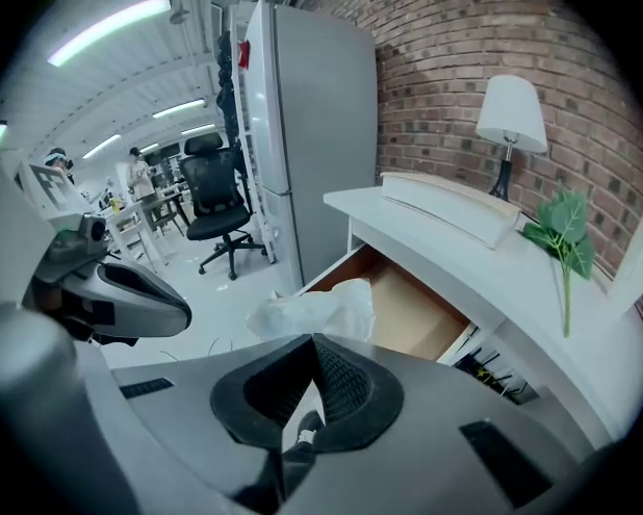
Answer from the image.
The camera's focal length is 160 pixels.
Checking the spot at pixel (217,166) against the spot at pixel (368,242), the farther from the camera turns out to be the spot at pixel (217,166).
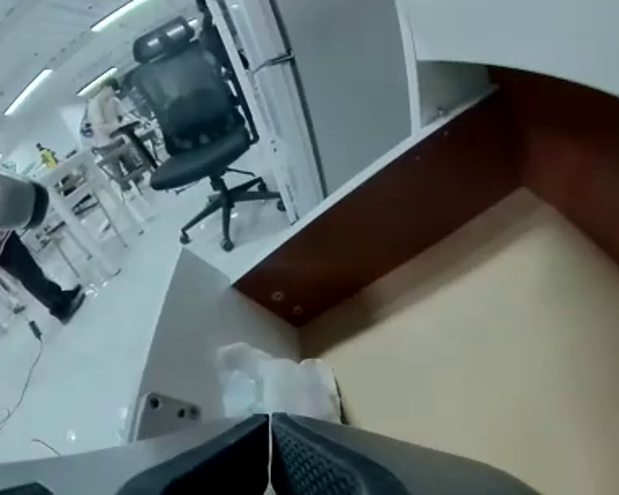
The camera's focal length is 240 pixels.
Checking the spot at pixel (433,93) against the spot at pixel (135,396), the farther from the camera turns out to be the spot at pixel (433,93).
